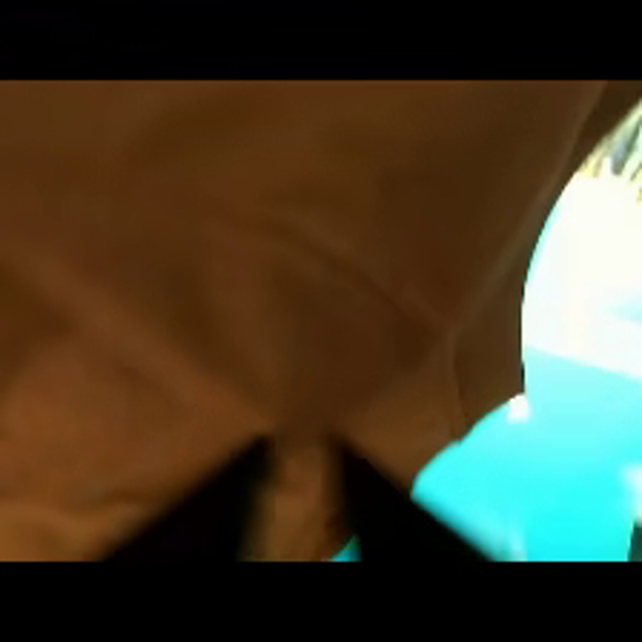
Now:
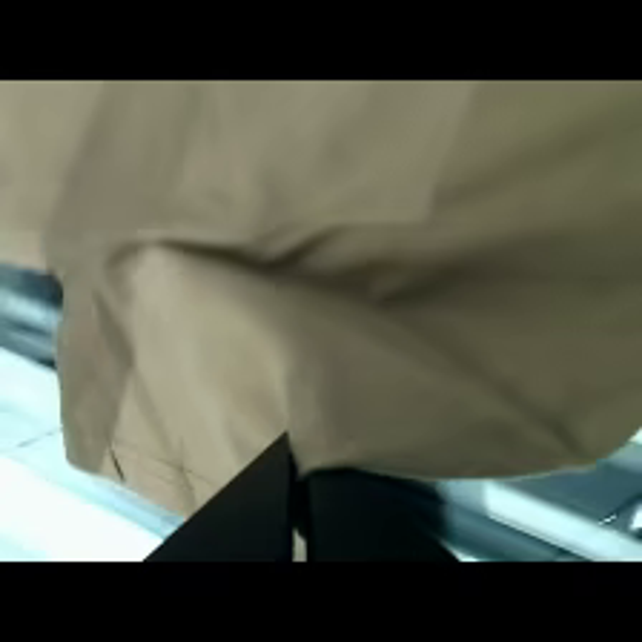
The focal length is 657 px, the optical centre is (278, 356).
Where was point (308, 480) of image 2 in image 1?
on the gripper
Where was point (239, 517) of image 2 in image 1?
on the gripper
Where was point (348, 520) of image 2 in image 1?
on the gripper
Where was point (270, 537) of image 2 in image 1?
on the gripper
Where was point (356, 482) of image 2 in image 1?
on the gripper
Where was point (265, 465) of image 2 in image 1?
on the gripper
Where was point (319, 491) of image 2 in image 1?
on the gripper
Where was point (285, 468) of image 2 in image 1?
on the gripper
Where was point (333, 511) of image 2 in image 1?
on the gripper
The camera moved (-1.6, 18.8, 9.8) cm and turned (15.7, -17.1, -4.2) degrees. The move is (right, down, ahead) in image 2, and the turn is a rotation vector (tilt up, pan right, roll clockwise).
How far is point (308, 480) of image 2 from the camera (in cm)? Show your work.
Match in image 1: it moves with the camera, so can't triangulate
Depth by eye: about 13.6 cm
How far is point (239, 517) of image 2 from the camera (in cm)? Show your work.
Match in image 1: it moves with the camera, so can't triangulate
Depth by eye: about 11.6 cm
